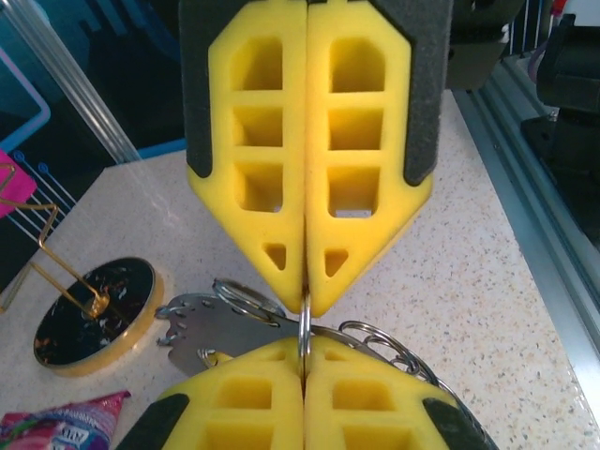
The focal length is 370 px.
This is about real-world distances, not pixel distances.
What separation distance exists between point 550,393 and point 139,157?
2.709 ft

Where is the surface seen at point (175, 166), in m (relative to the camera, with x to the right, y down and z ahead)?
(-0.233, -0.109, 0.683)

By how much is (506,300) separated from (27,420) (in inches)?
17.35

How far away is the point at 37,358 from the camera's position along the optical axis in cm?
39.6

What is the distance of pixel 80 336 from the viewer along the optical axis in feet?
1.319

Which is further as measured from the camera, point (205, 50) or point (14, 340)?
point (14, 340)

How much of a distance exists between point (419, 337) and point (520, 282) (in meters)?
0.101

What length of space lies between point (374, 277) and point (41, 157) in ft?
2.074

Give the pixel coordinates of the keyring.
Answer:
(305,330)

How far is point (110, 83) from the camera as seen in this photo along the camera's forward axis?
0.724 meters

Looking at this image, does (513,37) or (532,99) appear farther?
(513,37)

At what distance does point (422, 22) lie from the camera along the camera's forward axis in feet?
0.214

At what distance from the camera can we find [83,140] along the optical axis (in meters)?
0.739

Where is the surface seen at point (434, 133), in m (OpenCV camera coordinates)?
(0.025, -0.017, 0.068)

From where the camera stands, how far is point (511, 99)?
51.4 centimetres

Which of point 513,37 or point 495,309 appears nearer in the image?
point 495,309

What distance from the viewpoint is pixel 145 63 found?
0.688m

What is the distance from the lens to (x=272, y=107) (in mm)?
72
